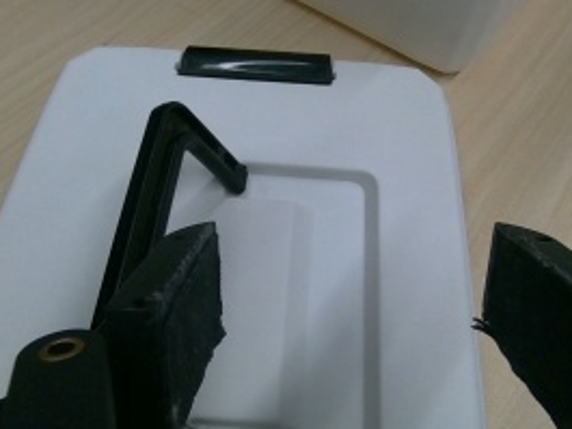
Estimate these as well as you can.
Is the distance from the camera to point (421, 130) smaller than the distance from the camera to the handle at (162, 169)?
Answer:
No
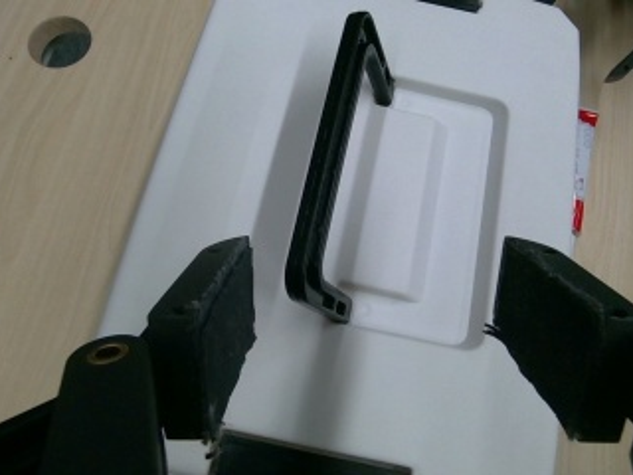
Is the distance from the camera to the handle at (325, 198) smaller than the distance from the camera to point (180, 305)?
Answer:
No
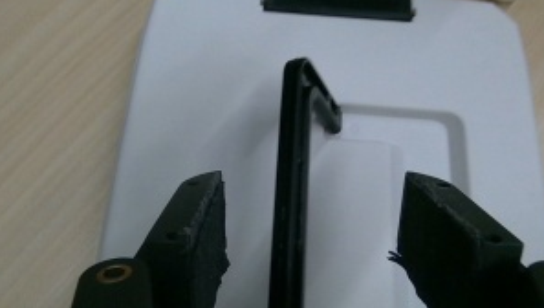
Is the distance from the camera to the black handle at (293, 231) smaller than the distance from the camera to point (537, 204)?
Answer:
Yes
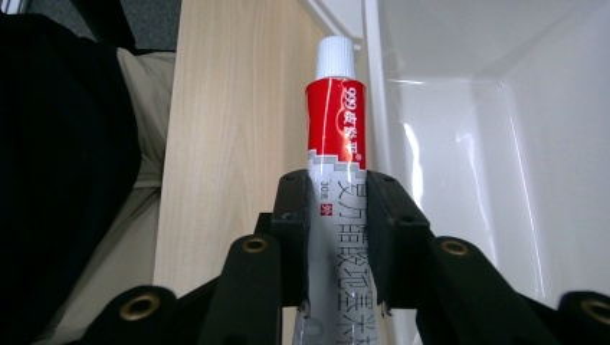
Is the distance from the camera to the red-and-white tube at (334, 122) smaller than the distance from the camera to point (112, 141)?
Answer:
Yes
